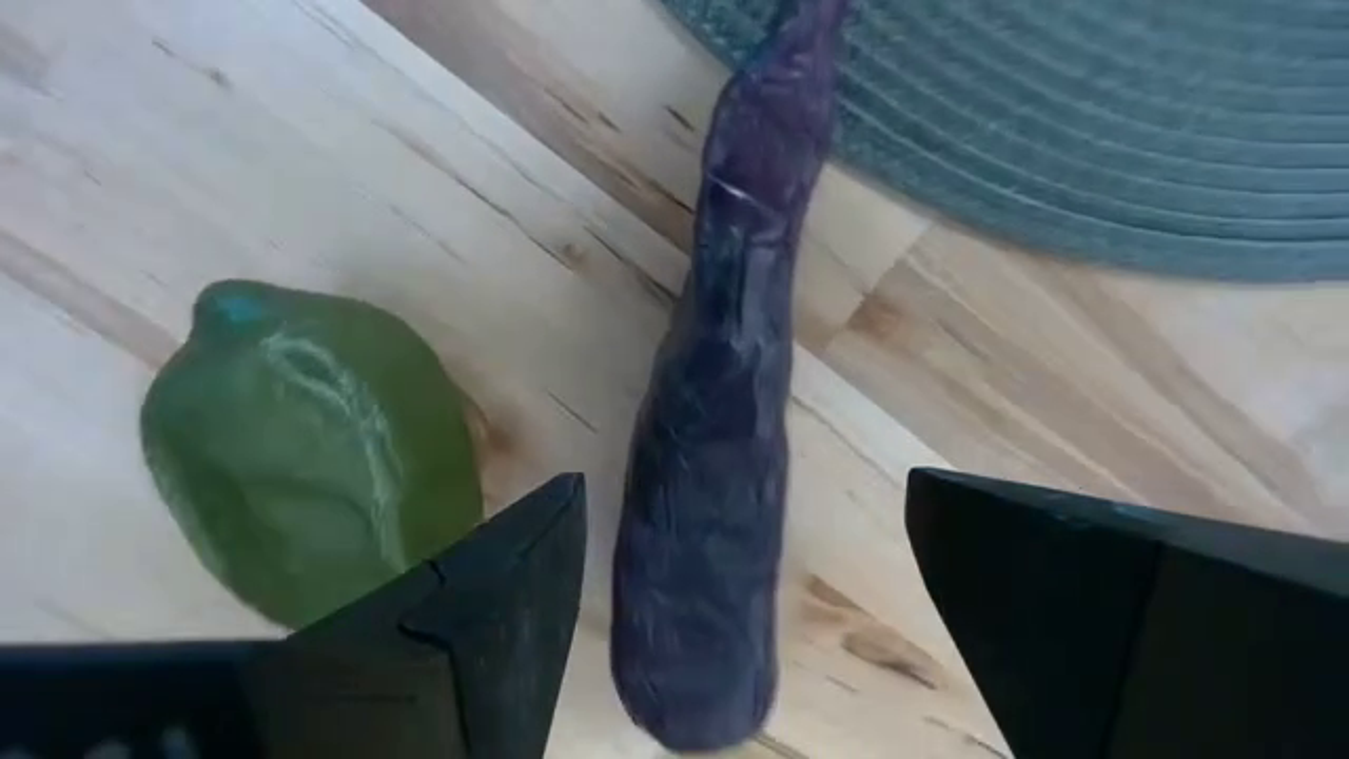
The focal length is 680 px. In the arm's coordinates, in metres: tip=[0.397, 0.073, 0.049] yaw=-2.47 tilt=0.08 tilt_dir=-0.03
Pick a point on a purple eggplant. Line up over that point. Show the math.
Purple eggplant: pixel (717, 464)
Going straight down, the gripper lands at: (751, 445)
Gap right in the image ~ -0.006 m
Gap up in the image ~ -0.003 m
Image right, in the arm's axes = (cos(yaw), sin(yaw)) = (cos(-2.47), sin(-2.47)) = (-0.783, -0.622)
Image up, in the arm's axes = (-sin(yaw), cos(yaw)) = (0.622, -0.783)
Move = gap right * image right + gap up * image up = -0.006 * (-0.783, -0.622) + (-0.003) * (0.622, -0.783) = (0.003, 0.006) m
New position = tip + move = (0.397, 0.073) + (0.003, 0.006) = (0.400, 0.079) m
Distance to move = sqrt(0.003**2 + 0.006**2) = 0.007 m
Lined up before the move (within 0.02 m)? 0.007 < 0.02, so yes
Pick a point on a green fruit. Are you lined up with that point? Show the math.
Green fruit: pixel (317, 456)
Going straight down, the gripper lands at: (751, 445)
Gap right in the image ~ -0.076 m
Gap up in the image ~ 0.002 m
Image right, in the arm's axes = (cos(yaw), sin(yaw)) = (cos(-2.47), sin(-2.47)) = (-0.783, -0.622)
Image up, in the arm's axes = (-sin(yaw), cos(yaw)) = (0.622, -0.783)
Move = gap right * image right + gap up * image up = -0.076 * (-0.783, -0.622) + 0.002 * (0.622, -0.783) = (0.061, 0.046) m
New position = tip + move = (0.397, 0.073) + (0.061, 0.046) = (0.458, 0.119) m
Distance to move = sqrt(0.061**2 + 0.046**2) = 0.076 m
Lined up (within 0.02 m)? 0.076 >= 0.02, so no
